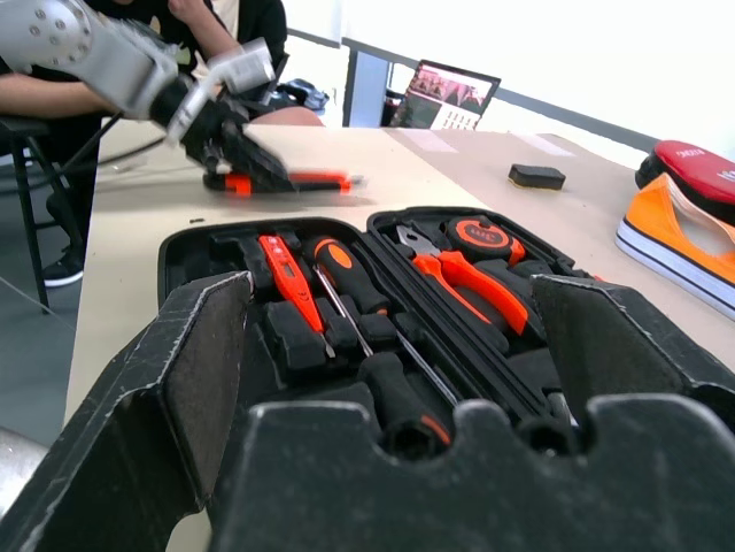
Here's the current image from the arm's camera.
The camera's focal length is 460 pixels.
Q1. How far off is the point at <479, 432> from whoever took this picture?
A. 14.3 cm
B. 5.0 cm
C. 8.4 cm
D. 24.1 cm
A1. B. 5.0 cm

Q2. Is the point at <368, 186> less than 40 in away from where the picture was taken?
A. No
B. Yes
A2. B. Yes

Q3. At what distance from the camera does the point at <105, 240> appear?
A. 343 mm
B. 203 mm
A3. A. 343 mm

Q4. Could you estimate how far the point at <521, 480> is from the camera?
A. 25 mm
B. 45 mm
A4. B. 45 mm

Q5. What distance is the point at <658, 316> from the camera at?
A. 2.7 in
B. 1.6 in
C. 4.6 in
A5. A. 2.7 in

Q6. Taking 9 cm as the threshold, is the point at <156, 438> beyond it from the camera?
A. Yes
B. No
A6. B. No

